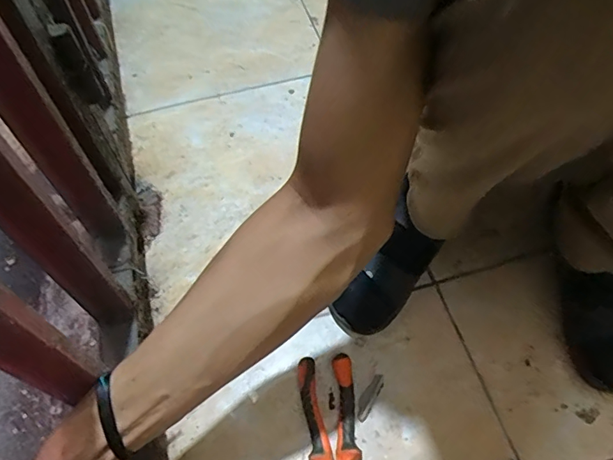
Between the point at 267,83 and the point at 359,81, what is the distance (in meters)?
0.573

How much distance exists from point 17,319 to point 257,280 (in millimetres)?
140

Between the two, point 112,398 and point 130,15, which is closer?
point 112,398

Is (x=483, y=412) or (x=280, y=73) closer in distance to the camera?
(x=483, y=412)

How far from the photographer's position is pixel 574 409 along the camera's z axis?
50.0 cm

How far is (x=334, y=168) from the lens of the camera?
287 millimetres

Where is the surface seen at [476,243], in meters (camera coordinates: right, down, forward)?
(0.216, 0.018, 0.615)

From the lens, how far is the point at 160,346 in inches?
13.38

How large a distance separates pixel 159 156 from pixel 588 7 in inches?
24.83

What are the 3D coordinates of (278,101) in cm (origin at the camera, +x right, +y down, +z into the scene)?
(-4.5, -20.4, 76.9)

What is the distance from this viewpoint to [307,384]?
1.640 feet

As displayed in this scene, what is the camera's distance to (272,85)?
2.577ft

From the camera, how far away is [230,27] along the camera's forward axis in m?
0.878

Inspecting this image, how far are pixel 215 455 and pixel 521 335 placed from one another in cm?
36.3

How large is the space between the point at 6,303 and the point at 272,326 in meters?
0.160

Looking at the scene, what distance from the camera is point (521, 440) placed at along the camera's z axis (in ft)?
1.600

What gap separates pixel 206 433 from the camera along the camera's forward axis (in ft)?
1.643

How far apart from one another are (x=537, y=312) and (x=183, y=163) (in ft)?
1.669

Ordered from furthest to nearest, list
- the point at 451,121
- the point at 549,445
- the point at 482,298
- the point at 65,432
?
the point at 482,298
the point at 549,445
the point at 65,432
the point at 451,121

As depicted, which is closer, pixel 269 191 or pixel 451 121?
pixel 451 121

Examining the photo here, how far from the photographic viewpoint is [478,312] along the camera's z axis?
22.57 inches

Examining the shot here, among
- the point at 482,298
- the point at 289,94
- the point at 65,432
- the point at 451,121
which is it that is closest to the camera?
the point at 451,121

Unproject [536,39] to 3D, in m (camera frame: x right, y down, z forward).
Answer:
(0.087, -0.072, 0.183)
